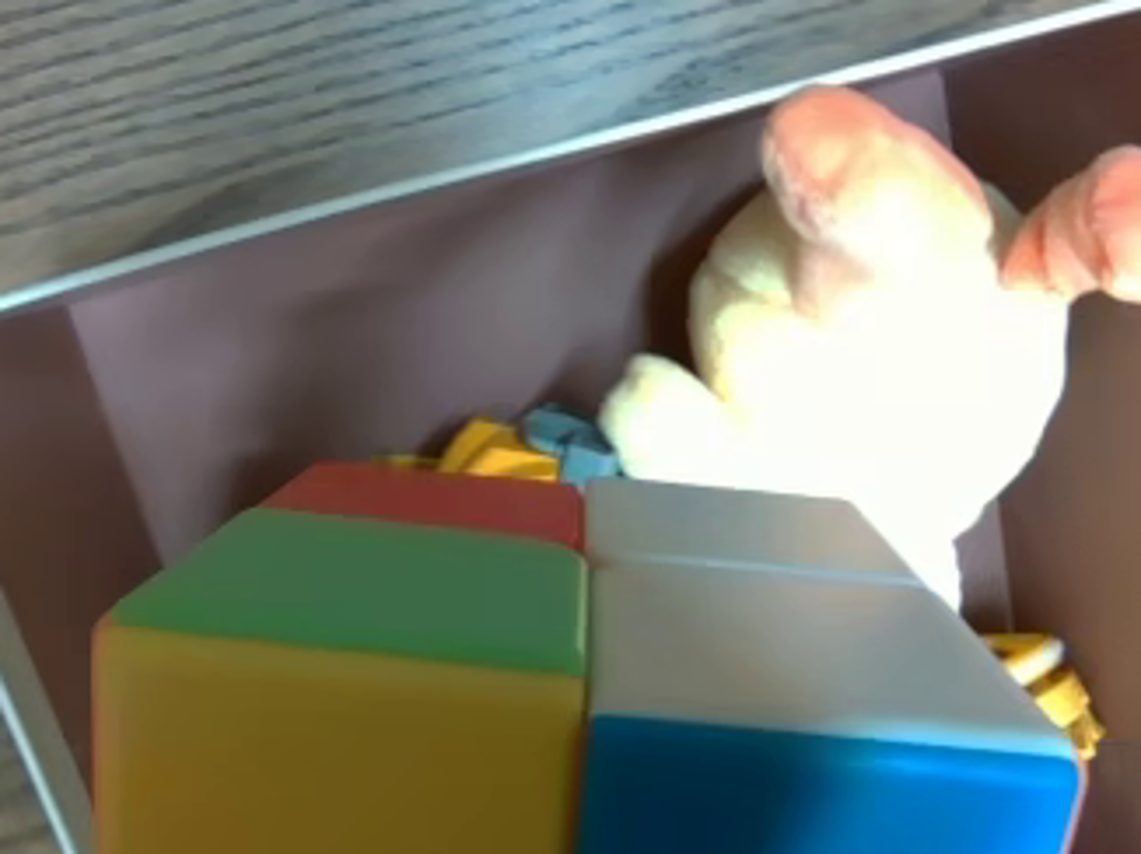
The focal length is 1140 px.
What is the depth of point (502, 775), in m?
0.06
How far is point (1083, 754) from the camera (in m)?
0.24
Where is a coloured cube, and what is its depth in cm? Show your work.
Location: (341, 687)
Endpoints: (99, 770), (566, 821)
Size in the image = √((566 − 99)² + (821 − 770)²) = 470 px
Actual size ≈ 2.5 cm
Distance = focal length × actual size / size in the image = 1140 × 2.5 / 470 = 6.1 cm
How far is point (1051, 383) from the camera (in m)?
0.18
